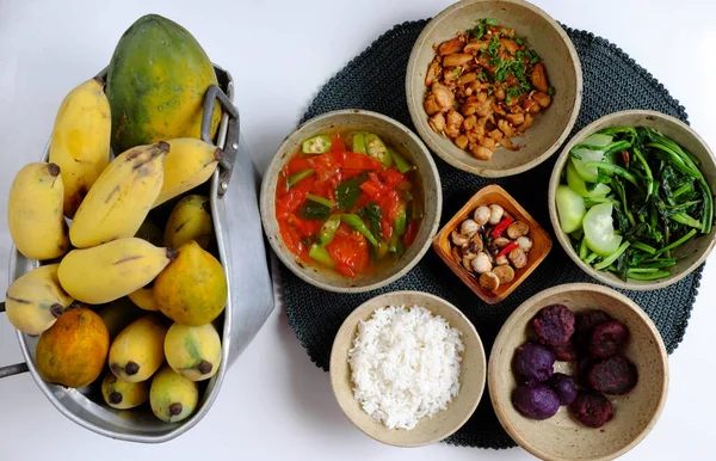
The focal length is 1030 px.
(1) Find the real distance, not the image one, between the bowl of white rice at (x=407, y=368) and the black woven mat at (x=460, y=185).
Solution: 0.181 m.
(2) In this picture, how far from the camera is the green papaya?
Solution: 0.768 m.
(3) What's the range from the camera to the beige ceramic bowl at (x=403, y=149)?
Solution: 0.957 m.
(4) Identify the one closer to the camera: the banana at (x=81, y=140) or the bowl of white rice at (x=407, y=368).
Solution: The banana.
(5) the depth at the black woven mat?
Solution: 0.979 m.
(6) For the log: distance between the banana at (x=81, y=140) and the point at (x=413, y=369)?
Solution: 0.371 m.
